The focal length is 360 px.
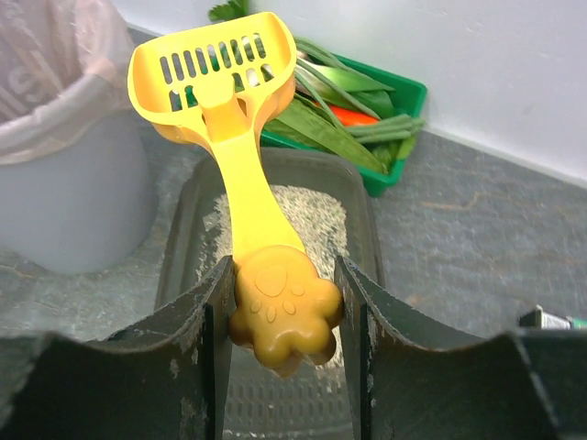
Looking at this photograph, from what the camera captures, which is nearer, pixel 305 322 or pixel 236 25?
pixel 305 322

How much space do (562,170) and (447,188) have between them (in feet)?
0.801

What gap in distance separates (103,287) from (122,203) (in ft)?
0.429

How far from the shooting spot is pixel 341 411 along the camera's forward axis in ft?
1.161

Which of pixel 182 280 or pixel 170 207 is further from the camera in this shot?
pixel 170 207

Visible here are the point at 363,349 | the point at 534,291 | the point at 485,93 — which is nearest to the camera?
the point at 363,349

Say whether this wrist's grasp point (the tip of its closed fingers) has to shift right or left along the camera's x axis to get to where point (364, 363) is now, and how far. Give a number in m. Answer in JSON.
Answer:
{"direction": "right", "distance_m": 0.022}

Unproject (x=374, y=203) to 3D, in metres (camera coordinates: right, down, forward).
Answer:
(0.133, -0.028, 0.575)

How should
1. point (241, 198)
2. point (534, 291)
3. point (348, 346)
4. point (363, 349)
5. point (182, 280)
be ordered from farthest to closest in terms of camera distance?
point (534, 291), point (182, 280), point (241, 198), point (348, 346), point (363, 349)

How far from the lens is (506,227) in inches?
22.54

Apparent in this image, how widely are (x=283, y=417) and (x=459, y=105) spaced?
586mm

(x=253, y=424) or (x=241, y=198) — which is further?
(x=253, y=424)

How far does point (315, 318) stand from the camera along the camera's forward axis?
11.3 cm

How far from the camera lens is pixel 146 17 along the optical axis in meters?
0.754

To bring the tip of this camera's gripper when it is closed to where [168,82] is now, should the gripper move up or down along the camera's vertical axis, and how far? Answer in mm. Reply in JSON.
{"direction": "up", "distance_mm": 113}

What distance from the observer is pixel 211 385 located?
9.5cm

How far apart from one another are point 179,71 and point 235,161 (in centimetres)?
19.6

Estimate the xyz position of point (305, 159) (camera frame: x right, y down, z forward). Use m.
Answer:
(0.018, -0.079, 0.470)

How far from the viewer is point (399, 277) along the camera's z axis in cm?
51.3

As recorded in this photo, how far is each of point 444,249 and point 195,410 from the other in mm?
527

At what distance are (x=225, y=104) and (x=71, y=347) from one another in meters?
0.132

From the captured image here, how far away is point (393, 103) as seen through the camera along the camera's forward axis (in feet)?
2.111

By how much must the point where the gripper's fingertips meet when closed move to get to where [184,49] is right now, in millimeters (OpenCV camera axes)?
(-72, -137, 97)

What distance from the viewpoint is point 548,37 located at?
0.509m

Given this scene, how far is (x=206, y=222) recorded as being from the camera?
0.530m

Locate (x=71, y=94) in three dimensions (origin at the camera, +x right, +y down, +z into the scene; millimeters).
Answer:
(-167, -95, 269)

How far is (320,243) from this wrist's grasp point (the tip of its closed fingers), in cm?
37.8
